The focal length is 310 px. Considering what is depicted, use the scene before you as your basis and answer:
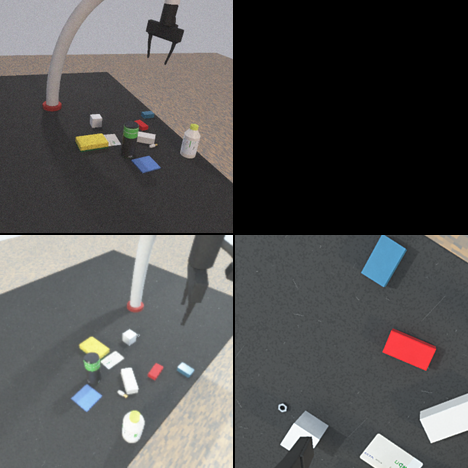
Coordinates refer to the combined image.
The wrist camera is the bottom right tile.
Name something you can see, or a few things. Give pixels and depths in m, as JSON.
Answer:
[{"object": "box", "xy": [456, 415], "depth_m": 0.404}, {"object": "block", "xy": [409, 349], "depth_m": 0.407}, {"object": "cube", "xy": [305, 428], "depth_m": 0.450}, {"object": "card", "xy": [391, 460], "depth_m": 0.474}]

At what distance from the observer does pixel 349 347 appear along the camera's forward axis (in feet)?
1.47

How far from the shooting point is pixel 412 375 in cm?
43.4

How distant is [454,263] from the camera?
386 millimetres

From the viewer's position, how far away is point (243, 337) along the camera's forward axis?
0.48 meters

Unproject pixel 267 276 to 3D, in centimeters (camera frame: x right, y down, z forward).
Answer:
(-11.4, -10.3, 45.0)

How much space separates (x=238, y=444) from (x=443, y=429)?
0.34 m

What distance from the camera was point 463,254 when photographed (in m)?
1.14

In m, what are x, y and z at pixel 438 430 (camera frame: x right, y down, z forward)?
(0.121, 0.110, 0.415)

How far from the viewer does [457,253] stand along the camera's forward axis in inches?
45.15

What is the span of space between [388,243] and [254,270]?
19.2 cm

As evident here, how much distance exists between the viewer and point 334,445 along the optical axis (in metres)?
0.49

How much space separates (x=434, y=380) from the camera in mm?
428
